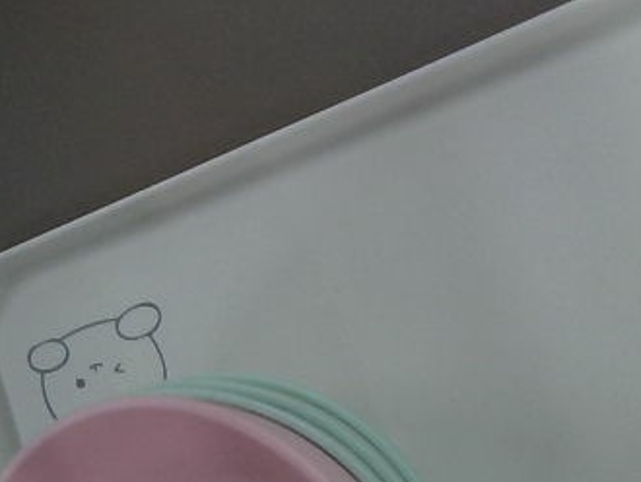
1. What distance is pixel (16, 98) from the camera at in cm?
34.4 cm.
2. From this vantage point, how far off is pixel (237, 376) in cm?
31.5 cm.
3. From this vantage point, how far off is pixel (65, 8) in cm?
33.9 cm.
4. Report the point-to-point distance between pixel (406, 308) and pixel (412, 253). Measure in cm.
1.8 cm.
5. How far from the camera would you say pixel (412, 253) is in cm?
30.1 cm.
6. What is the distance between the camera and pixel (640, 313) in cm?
28.3 cm.
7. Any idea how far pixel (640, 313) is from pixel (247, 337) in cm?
12.6 cm.
